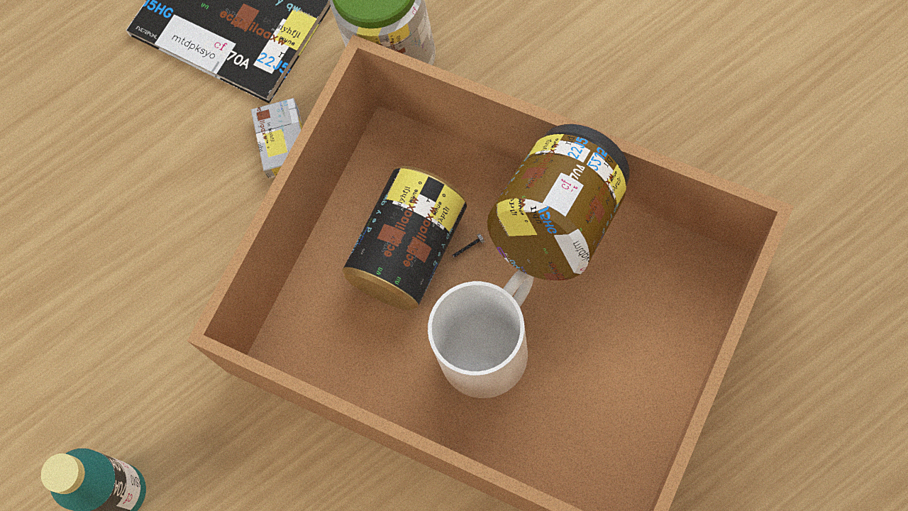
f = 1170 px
Question: Say how far point 193,510 is from the bolt at 469,245. Use inches. Tell me briefly.
Answer: roughly 13.3 in

Question: How far from the camera would you say the jar at 560,202 is? Use inches. Tell me briefly.
Answer: About 35.5 in from the camera.

Question: the camera and the box at 276,133 more than 20 in apart? Write 1 for yes and 0 for no.
Answer: 1

Question: distance from camera to the bolt at 469,245? Use inches. Tell me briefly.
Answer: It's about 42.0 in away.

